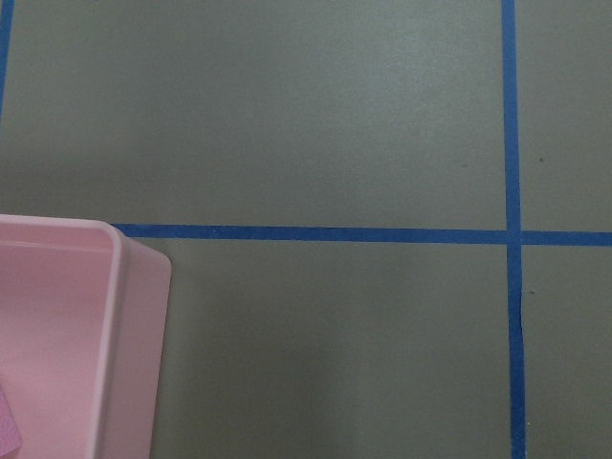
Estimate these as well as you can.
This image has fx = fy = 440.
The picture puts the spot at 333,166 at a depth of 330 mm.
From where the picture was taken, the spot at 554,352 is about 306 mm away.
Relative to the camera, the spot at 368,161 sits at a depth of 329 mm.
The spot at 76,258 is at a depth of 327 mm.
Going straight from the spot at 368,161 to the spot at 554,352 covers 187 mm.
Measured from the camera, the spot at 14,347 is 322 mm away.
The distance of the spot at 333,166 from the spot at 14,347 is about 269 mm.
In camera coordinates, the spot at 562,105 has a depth of 327 mm.
